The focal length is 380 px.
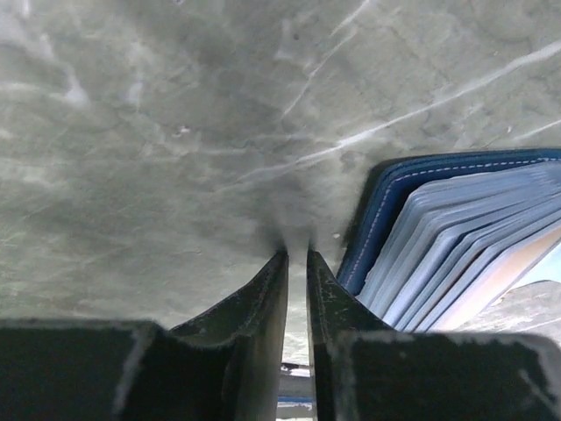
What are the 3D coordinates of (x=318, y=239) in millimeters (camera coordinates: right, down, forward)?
(15, 11, 144)

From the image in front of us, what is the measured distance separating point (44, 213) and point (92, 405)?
0.321 ft

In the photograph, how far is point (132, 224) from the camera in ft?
0.399

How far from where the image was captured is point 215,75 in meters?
0.085

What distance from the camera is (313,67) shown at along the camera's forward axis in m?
0.086

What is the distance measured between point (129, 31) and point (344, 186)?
7.3cm

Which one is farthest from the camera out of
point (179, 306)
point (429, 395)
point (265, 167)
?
point (179, 306)

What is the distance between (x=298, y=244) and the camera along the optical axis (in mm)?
144

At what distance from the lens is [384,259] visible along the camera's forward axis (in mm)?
142

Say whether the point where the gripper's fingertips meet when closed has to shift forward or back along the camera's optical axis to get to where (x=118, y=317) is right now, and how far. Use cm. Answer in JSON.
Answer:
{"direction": "forward", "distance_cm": 2.1}

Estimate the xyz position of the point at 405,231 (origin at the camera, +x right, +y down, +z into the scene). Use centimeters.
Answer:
(4.3, 0.7, 12.7)

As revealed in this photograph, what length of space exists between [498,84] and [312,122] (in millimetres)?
51

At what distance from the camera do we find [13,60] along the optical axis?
7.8 cm

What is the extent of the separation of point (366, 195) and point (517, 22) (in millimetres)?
63

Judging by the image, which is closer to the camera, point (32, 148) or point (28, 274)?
point (32, 148)

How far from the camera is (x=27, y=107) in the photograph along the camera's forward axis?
0.086 metres

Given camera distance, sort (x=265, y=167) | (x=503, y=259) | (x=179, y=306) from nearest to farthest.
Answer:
(x=265, y=167), (x=503, y=259), (x=179, y=306)

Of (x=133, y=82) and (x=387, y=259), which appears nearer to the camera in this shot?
(x=133, y=82)

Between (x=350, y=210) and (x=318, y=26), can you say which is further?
(x=350, y=210)

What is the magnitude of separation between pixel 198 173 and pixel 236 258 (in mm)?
47

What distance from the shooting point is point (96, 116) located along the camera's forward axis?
90mm

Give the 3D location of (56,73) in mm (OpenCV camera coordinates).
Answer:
(-45, -28, 81)

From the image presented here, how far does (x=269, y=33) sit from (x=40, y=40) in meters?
0.043

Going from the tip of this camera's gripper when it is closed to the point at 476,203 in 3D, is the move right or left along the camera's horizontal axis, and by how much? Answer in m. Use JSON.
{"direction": "right", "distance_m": 0.057}

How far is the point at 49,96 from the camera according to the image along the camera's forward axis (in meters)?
0.084

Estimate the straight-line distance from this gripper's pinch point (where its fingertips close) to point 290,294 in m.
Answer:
0.034

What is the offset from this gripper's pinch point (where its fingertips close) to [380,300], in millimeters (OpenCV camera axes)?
(36, 19, 6)
